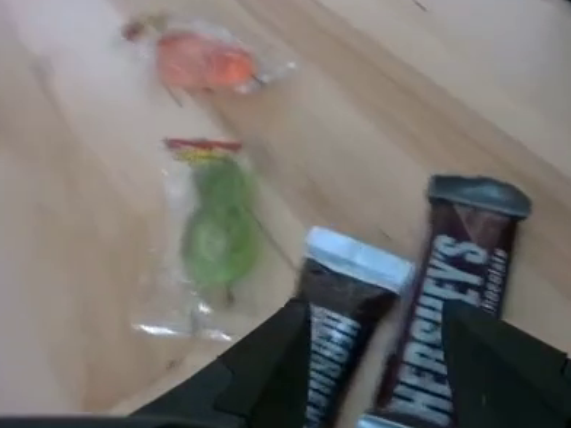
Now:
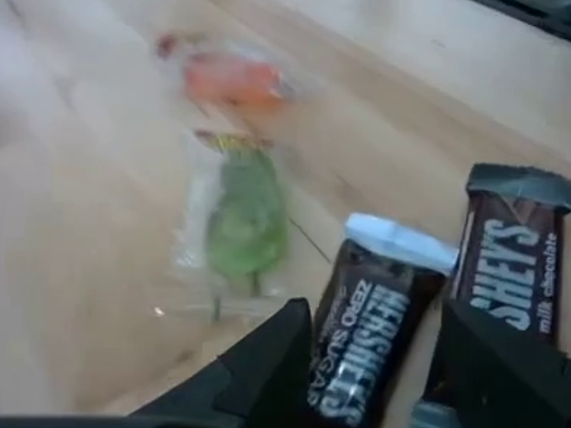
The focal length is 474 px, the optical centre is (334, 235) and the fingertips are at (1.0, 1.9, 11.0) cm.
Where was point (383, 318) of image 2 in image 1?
[334, 343]
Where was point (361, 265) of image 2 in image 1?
[321, 283]
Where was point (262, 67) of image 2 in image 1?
[234, 52]
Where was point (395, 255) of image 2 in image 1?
[352, 273]
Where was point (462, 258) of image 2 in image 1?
[416, 274]
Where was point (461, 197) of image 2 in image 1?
[422, 203]
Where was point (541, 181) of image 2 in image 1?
[495, 192]
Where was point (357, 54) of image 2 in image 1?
[332, 23]
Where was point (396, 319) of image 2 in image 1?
[347, 343]
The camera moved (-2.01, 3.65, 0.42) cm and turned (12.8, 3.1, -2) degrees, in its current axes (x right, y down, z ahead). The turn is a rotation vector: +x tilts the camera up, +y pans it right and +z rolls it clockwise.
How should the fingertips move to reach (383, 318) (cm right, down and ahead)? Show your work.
In image 1: (334, 343)
Lens distortion: small
Without the rotation = (334, 343) rotated by (-12.8, -3.1, 2) degrees = (301, 462)
Disparity in y = 462 − 318 = 144 px
Pixels from centre = 462 − 235 = 227 px
Depth = (focal length × move down − pixels from centre × move ahead) / disparity = (474 × 3.65 − 227 × 0.42) / 144 = (1730.1 − 95.34) / 144 = 1634.76 / 144 = 11.4 cm
Right of the camera = (x − centre x) × depth / focal length = (383 − 334) × 11.4 / 474 = 1.2 cm
Down from the camera = (y − centre y) × depth / focal length = (318 − 235) × 11.4 / 474 = 2.0 cm
From the fingertips = (right, down, depth) − fingertips = (1.2, 2.0, 11.4) − (1.0, 1.9, 11.0) = (0.2, 0.1, 0.4) cm
Between the fingers? yes
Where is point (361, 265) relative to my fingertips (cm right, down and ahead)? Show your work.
In image 1: (321, 283)
Lens distortion: small
Without the rotation = (321, 283) rotated by (-12.8, -3.1, 2) degrees = (290, 394)
Disparity in y = 394 − 265 = 129 px
Pixels from centre = 394 − 235 = 159 px
Depth = (focal length × move down − pixels from centre × move ahead) / disparity = (474 × 3.65 − 159 × 0.42) / 129 = (1730.1 − 66.78) / 129 = 1663.32 / 129 = 12.9 cm
Right of the camera = (x − centre x) × depth / focal length = (361 − 334) × 12.9 / 474 = 0.7 cm
Down from the camera = (y − centre y) × depth / focal length = (265 − 235) × 12.9 / 474 = 0.8 cm
From the fingertips = (right, down, depth) − fingertips = (0.7, 0.8, 12.9) − (1.0, 1.9, 11.0) = (-0.3, -1.1, 1.9) cm
Between the fingers? no
